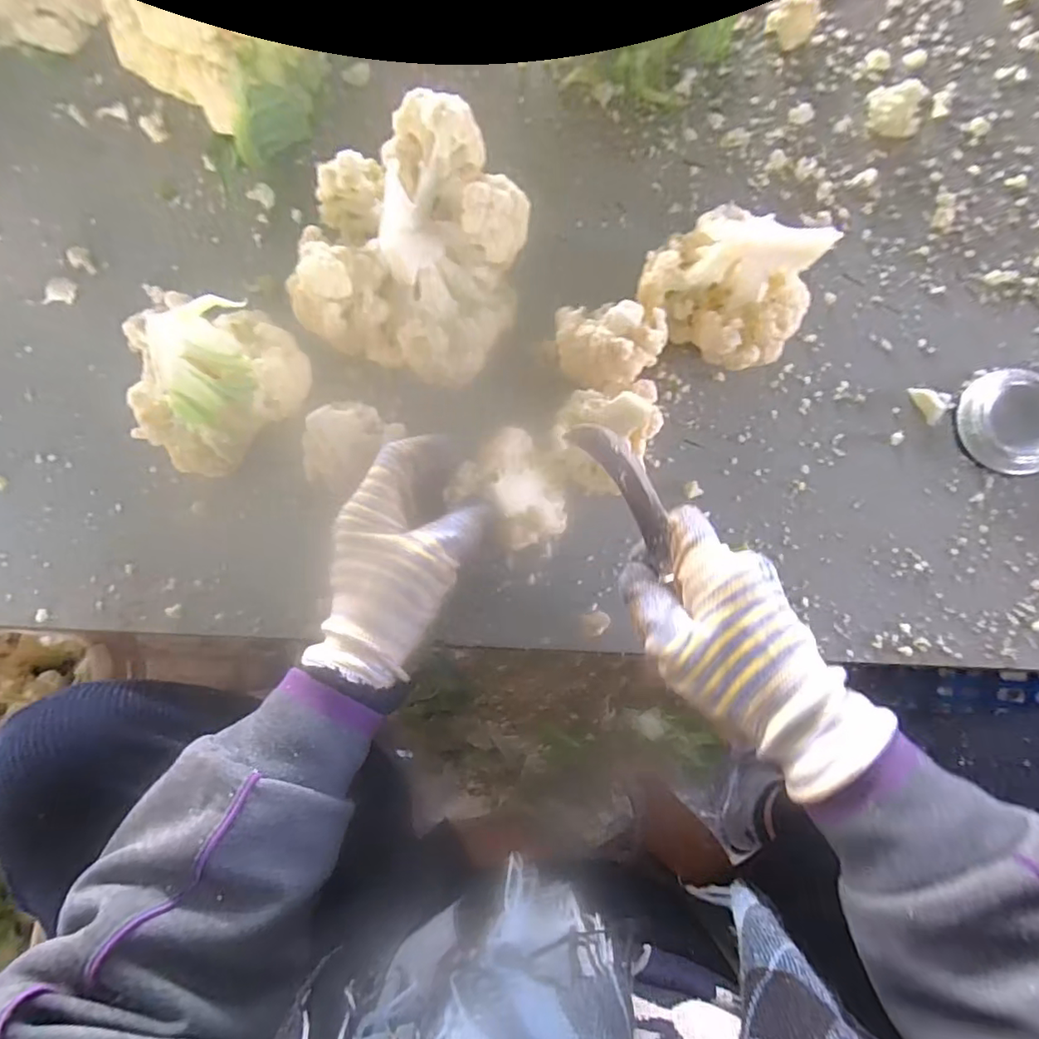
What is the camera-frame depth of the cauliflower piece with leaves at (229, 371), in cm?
33.0
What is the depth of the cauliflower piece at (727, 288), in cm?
32.1
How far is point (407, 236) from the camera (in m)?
0.281
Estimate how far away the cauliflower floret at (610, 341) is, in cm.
33.9
